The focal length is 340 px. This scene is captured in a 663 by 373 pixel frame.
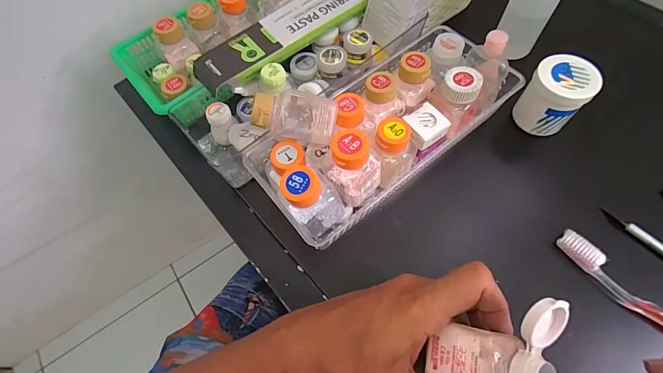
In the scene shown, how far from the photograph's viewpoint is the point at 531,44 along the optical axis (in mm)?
402

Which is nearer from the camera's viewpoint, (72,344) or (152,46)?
(152,46)

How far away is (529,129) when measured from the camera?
1.228ft

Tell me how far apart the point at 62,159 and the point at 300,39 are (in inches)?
18.63

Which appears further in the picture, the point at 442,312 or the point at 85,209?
the point at 85,209

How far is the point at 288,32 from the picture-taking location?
349mm

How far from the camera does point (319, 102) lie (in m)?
0.289

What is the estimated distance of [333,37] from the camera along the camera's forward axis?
38.2cm

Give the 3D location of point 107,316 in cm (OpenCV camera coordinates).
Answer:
(-58.8, 34.1, 89.0)

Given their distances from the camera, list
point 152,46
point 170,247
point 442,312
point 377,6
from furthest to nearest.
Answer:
point 170,247 → point 152,46 → point 377,6 → point 442,312

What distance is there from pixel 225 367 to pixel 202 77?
26.3cm

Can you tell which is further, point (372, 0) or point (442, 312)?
point (372, 0)

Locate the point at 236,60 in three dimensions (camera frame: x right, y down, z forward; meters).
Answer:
(-0.094, -0.124, 0.331)

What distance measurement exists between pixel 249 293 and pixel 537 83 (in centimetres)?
43.1

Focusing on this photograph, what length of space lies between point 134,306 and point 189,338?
0.619m

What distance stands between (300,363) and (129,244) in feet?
2.493

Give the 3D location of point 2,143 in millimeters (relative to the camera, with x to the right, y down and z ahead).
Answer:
(-438, -57, 441)

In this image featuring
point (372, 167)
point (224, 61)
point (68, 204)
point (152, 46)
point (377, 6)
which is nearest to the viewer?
point (372, 167)

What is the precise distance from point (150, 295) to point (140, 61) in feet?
2.464

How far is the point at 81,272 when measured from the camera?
2.578 feet

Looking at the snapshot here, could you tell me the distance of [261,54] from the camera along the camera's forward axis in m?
0.337

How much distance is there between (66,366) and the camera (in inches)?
33.72

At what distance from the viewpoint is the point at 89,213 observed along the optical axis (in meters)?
0.690
